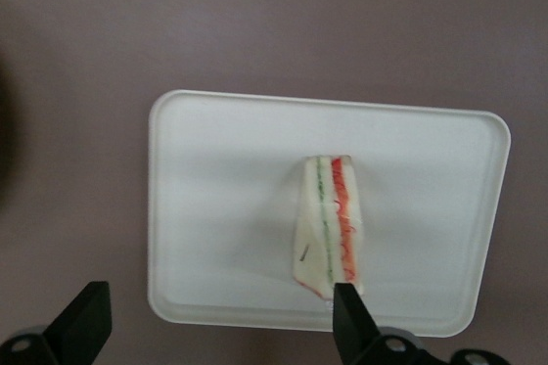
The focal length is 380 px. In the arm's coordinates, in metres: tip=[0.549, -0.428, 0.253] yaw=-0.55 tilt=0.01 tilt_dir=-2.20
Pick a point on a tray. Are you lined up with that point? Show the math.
Tray: at (211, 191)
Where the gripper would land: (240, 172)
Offset right in the picture ≈ -0.032 m
Offset up in the picture ≈ -0.019 m
Picture right, in the arm's axes = (cos(yaw), sin(yaw)) = (cos(-0.55), sin(-0.55)) = (0.853, -0.523)
Picture up, in the arm's axes = (-sin(yaw), cos(yaw)) = (0.523, 0.853)
Move = offset right · picture right + offset up · picture up = -0.032 · (0.853, -0.523) + (-0.019) · (0.523, 0.853) = (-0.037, 0.001) m
New position = tip + move = (0.549, -0.428) + (-0.037, 0.001) = (0.512, -0.427) m
Distance to move = √((-0.037)² + 0.001²) = 0.037 m
Lined up (within 0.02 m)? 0.037 ≥ 0.02, so no
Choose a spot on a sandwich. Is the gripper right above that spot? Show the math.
Sandwich: at (328, 228)
Where the gripper would land: (240, 172)
Offset right in the picture ≈ 0.084 m
Offset up in the picture ≈ -0.041 m
Picture right, in the arm's axes = (cos(yaw), sin(yaw)) = (cos(-0.55), sin(-0.55)) = (0.853, -0.523)
Picture up, in the arm's axes = (-sin(yaw), cos(yaw)) = (0.523, 0.853)
Move = offset right · picture right + offset up · picture up = 0.084 · (0.853, -0.523) + (-0.041) · (0.523, 0.853) = (0.050, -0.079) m
New position = tip + move = (0.549, -0.428) + (0.050, -0.079) = (0.599, -0.507) m
Distance to move = √(0.050² + (-0.079)²) = 0.093 m
Lined up (within 0.02 m)? 0.093 ≥ 0.02, so no
